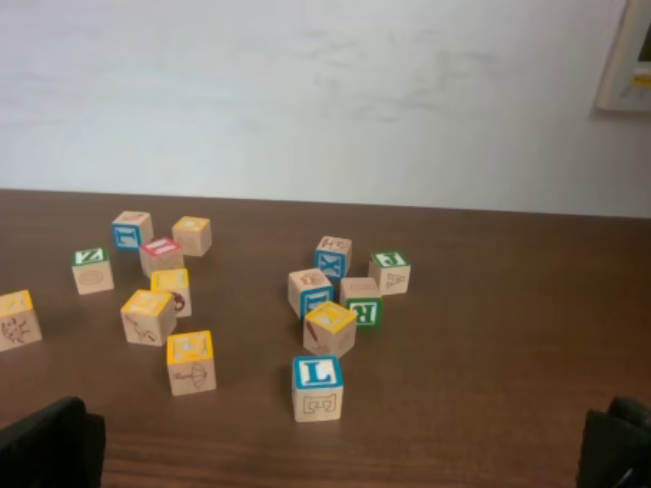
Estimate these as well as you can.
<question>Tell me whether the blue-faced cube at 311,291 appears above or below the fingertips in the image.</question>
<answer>In the image, the blue-faced cube at 311,291 is above the fingertips.</answer>
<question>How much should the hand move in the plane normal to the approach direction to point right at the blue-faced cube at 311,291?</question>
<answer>Shift 0.8 centimeters left and 12.3 centimeters down.</answer>
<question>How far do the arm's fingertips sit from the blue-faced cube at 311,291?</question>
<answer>I'd put it at 30.6 centimeters.</answer>
